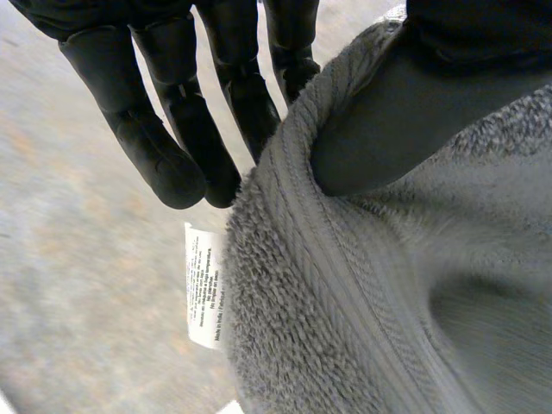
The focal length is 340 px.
need distance the spot at 153,231 to the spot at 22,102
(Unit: millimetres) No need to be exact.
305

need distance the spot at 2,193 to the spot at 117,158
(Unit: millimetres) No need to be exact.
186

need distance the spot at 43,246 to the spot at 34,324
(Unit: millimetres) No need to be exact.
129

Estimate the camera's range to the spot at 117,158. (Unit: millimetres) No need to be exact.
600

